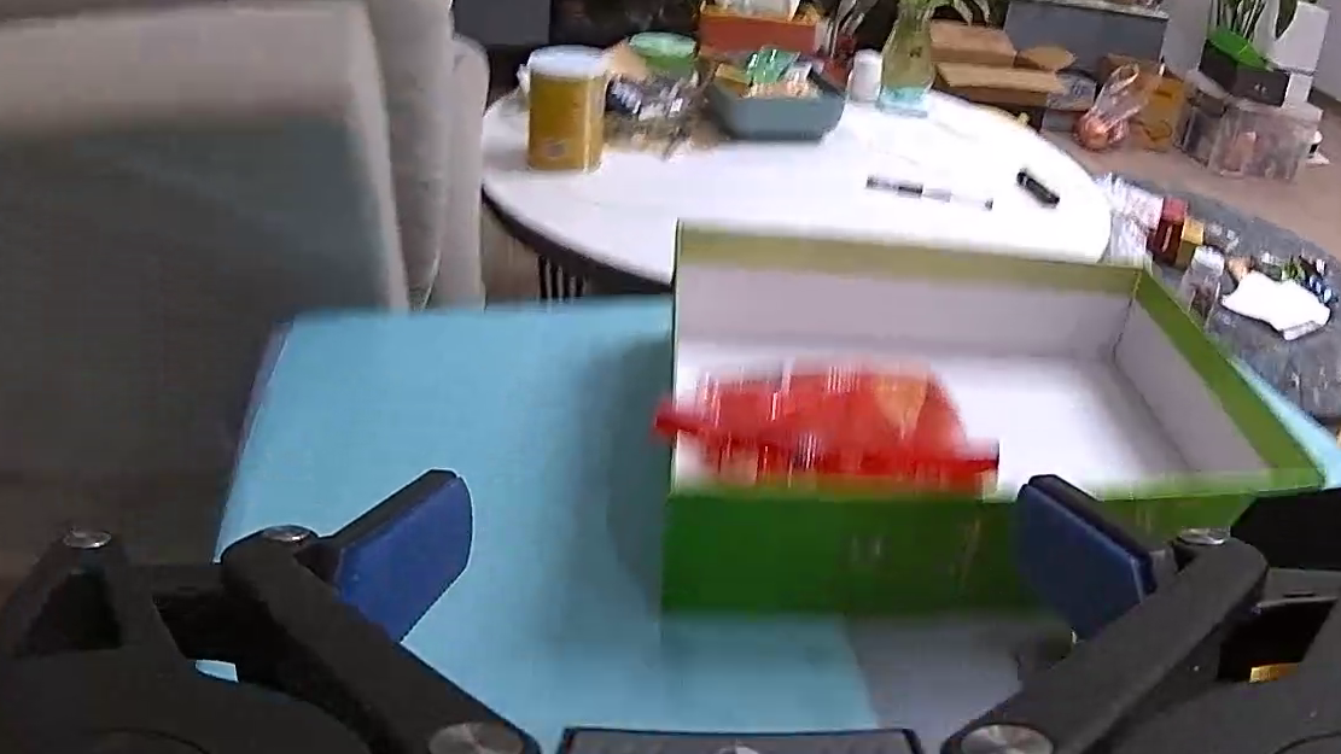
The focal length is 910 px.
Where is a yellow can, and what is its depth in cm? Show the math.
Pixel: (566, 105)
Edge pixels: (560, 172), (569, 46)
Span in pixels = √((569 - 560)² + (172 - 46)²) = 126 px
Real span ≈ 13.4 cm
Distance from the camera = focal length × real span / span in pixels = 910 × 13.4 / 126 = 96.8 cm
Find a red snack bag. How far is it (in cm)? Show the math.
Pixel: (829, 425)
Edge pixels: (657, 416), (964, 432)
Span in pixels = √((964 - 657)² + (432 - 416)²) = 307 px
Real span ≈ 11.1 cm
Distance from the camera = focal length × real span / span in pixels = 910 × 11.1 / 307 = 32.9 cm
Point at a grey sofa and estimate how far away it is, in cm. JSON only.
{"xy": [75, 141], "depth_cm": 35.1}
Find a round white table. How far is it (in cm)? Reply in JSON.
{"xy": [799, 190], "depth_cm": 96.6}
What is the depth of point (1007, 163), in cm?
112.5
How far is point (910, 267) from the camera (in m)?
0.488
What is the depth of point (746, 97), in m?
1.065
